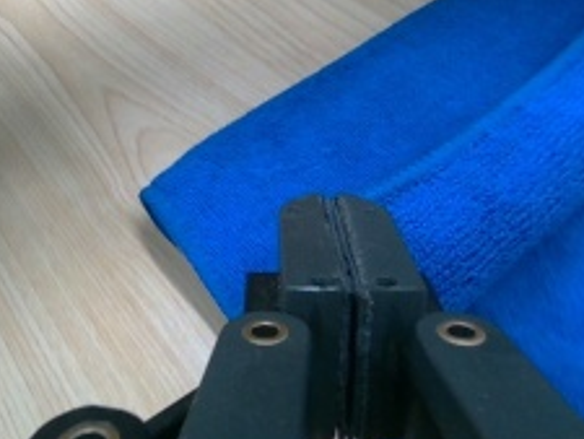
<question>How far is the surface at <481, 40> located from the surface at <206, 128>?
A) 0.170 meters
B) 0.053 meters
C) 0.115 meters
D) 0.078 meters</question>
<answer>C</answer>
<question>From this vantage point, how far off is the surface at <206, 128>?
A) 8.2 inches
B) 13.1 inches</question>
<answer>A</answer>
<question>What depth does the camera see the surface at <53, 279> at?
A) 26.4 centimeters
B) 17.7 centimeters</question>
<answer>B</answer>
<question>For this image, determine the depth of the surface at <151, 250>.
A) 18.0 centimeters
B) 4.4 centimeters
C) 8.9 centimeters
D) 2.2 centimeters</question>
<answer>A</answer>
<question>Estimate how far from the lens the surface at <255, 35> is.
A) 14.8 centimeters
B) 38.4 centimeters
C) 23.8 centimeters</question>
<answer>C</answer>
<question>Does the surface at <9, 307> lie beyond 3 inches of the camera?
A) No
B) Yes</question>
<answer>B</answer>
